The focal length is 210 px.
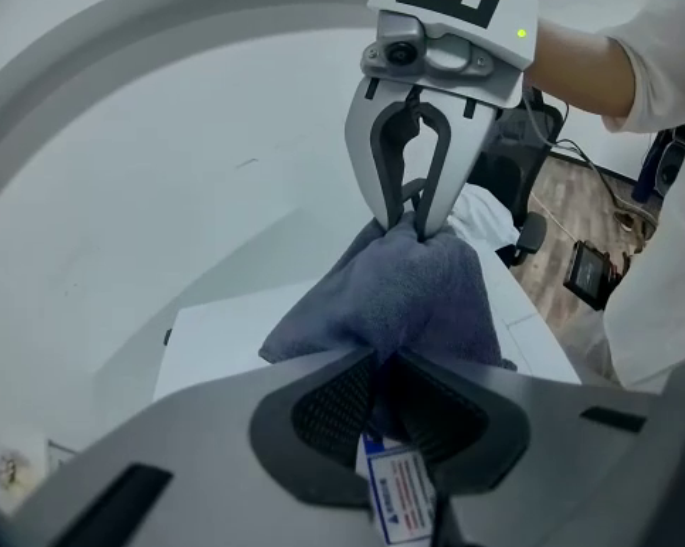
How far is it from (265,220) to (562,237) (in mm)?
2054

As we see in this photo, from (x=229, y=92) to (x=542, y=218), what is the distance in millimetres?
1152

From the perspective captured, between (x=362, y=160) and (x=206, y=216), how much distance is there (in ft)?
2.157

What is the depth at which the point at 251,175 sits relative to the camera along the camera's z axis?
0.636 metres

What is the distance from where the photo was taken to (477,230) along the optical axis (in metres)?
0.781

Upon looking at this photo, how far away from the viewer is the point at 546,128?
50.3 cm

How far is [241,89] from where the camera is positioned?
0.464 metres

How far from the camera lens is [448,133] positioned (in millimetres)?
108

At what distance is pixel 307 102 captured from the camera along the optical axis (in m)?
0.589

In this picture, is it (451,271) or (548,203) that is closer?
(451,271)

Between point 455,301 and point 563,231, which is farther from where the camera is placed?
point 563,231

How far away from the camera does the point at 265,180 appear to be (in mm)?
673

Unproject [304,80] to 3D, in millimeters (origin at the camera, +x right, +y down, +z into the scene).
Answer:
(-152, -614, 535)

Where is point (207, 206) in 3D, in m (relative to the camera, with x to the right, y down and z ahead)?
(-0.420, -0.194, 0.603)

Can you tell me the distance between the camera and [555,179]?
5.041 ft

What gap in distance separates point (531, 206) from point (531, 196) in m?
0.198

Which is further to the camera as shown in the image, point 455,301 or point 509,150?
point 509,150
